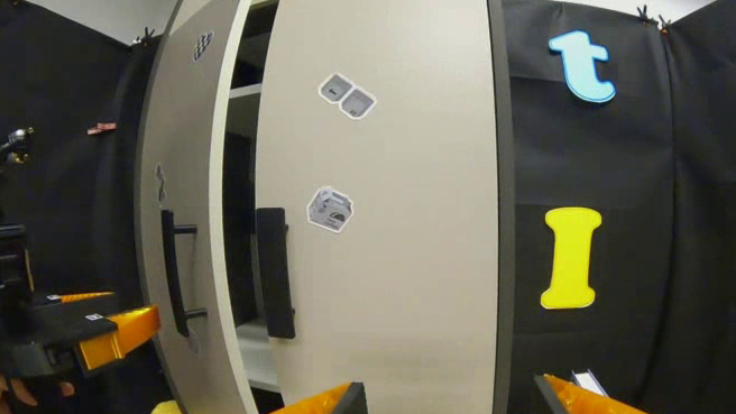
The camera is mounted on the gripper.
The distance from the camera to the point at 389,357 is 37.0 cm.
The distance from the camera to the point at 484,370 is 34.2 cm.
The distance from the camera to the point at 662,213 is 80.0 cm.
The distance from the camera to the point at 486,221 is 34.5 cm.
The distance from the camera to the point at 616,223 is 83.8 cm.
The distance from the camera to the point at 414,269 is 36.4 cm.
